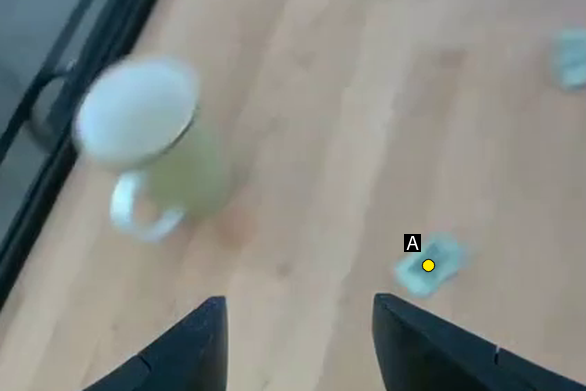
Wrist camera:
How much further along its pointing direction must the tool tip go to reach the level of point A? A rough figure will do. The fingertips would draw level with point A after a forward move of 228 mm.
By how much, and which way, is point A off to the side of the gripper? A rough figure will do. Seen from the wrist camera, point A is offset from the fingertips by 126 mm to the right.
